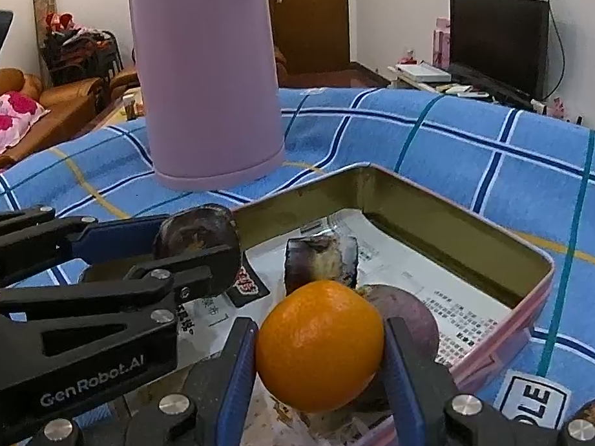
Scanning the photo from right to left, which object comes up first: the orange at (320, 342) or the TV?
the TV
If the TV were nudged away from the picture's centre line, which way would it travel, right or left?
right
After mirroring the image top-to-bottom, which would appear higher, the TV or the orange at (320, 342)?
the orange
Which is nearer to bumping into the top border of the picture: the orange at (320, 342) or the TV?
the TV
